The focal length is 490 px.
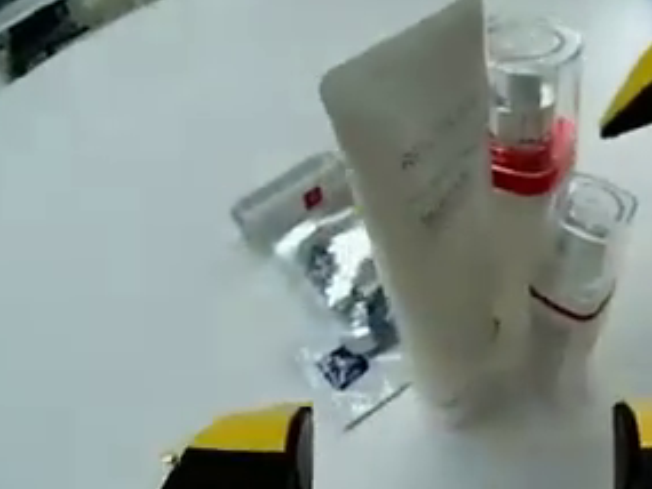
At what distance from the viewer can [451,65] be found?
0.107m

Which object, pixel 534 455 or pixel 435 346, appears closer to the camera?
pixel 435 346

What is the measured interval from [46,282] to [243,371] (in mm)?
215

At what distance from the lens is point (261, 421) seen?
10.3 cm

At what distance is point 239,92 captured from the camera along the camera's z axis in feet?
1.670

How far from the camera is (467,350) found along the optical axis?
16.9 centimetres

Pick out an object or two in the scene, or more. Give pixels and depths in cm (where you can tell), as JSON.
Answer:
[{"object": "cream tube", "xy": [435, 211], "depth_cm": 11.9}, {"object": "small clear-capped bottle", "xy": [577, 291]}, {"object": "round white table", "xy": [58, 302], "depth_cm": 34.2}, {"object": "red collar", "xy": [529, 167], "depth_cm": 14.5}]

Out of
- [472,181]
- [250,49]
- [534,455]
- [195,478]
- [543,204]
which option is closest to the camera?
[195,478]

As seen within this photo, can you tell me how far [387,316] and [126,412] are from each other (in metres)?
0.169

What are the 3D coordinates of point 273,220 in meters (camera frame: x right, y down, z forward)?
(-0.036, -0.016, 0.325)

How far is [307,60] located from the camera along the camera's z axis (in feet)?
1.749

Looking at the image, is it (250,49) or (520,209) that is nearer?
(520,209)

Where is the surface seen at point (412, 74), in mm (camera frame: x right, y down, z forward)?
(18, -37, 99)

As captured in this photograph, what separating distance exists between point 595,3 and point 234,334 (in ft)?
2.066

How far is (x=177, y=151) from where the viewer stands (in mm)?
447

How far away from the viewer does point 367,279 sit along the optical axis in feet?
0.948

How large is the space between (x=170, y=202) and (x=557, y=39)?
1.100 feet

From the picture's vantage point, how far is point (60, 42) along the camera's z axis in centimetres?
266.9
